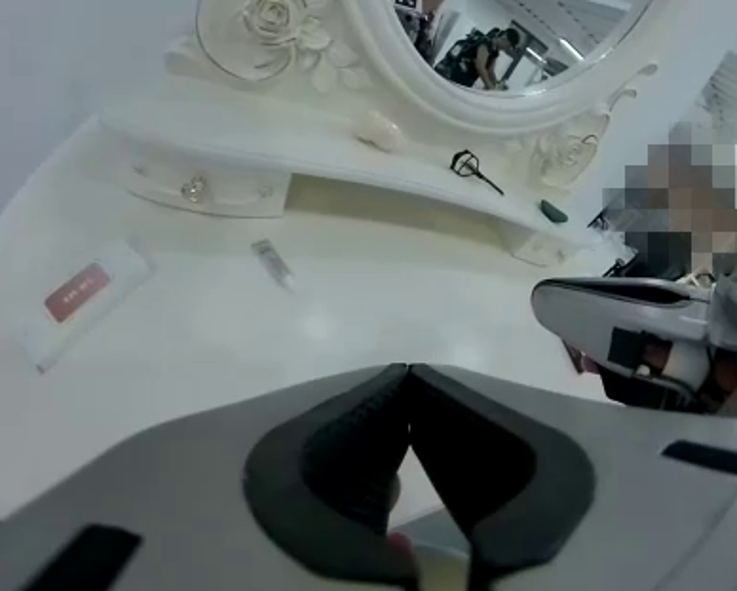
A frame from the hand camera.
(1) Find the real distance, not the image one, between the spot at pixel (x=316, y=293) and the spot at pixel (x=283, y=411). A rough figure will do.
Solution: Approx. 21 cm
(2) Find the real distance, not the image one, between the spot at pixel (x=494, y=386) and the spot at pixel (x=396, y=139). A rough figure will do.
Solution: Approx. 30 cm
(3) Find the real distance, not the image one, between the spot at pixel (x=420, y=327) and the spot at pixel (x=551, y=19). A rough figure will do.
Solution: Approx. 579 cm
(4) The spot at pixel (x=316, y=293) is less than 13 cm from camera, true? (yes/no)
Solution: No
